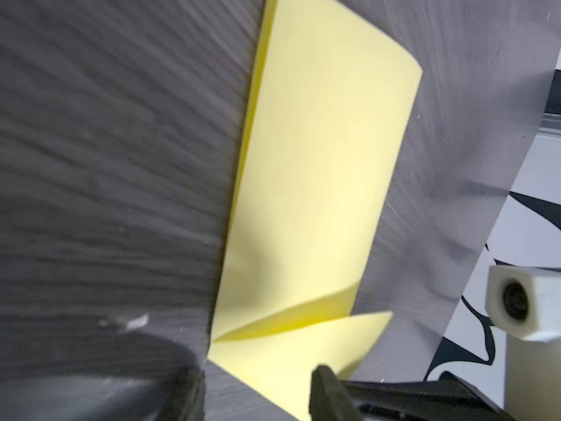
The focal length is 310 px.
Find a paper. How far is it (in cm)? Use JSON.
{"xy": [319, 161], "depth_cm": 10.3}
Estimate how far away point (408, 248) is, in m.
0.222
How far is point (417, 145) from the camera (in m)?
0.168
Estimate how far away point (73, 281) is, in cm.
6.1
